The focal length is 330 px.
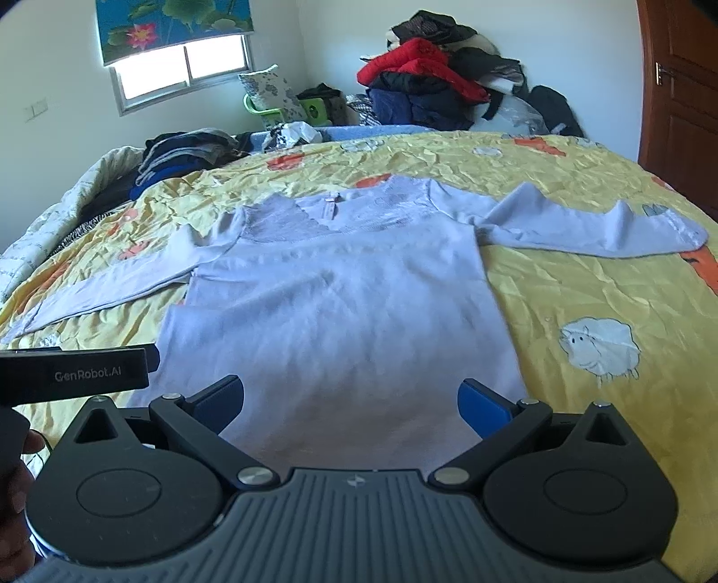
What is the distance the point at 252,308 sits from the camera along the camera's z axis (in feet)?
0.933

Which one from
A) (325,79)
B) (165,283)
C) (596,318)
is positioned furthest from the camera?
(325,79)

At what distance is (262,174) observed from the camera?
612mm

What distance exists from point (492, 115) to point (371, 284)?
1.653 m

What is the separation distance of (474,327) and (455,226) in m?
0.136

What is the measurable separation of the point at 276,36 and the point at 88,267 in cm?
274.5

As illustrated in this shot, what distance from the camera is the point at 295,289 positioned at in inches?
11.75

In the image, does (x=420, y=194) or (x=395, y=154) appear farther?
(x=395, y=154)

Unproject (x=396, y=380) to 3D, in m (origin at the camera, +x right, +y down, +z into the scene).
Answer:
(0.027, 0.053, 0.209)

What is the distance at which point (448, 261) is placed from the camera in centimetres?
29.9

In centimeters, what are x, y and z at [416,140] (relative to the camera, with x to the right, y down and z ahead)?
(14.9, -37.3, 71.5)

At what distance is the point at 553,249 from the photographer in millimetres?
300

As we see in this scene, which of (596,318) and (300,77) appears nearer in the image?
(596,318)

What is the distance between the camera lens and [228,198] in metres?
0.560

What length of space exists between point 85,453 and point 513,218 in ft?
1.316

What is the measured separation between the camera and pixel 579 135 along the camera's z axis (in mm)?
1396

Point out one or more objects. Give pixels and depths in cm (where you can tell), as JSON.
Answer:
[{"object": "brown door", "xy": [678, 90]}, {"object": "yellow quilt", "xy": [584, 305], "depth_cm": 23.3}]

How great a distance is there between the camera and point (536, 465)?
0.177 feet
